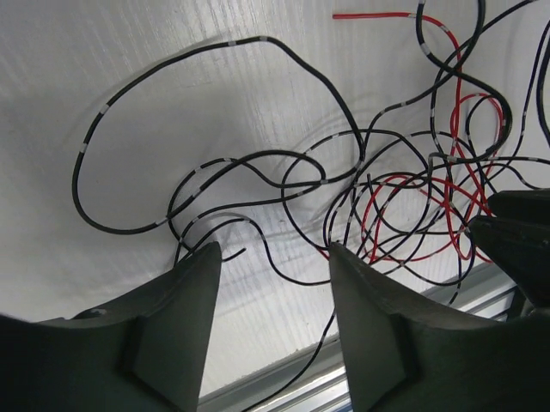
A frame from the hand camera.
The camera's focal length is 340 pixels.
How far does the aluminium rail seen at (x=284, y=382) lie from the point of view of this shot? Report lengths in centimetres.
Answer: About 23.0cm from the camera.
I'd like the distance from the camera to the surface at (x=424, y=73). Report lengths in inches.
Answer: Estimated at 5.5in.
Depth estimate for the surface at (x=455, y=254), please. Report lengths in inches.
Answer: Depth: 8.6in.
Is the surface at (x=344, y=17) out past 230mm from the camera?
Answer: No
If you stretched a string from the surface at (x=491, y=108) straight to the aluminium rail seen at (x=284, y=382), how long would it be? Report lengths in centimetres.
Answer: It's about 20.9cm.
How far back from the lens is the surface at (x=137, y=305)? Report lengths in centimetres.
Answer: The surface at (x=137, y=305) sits about 7.9cm away.
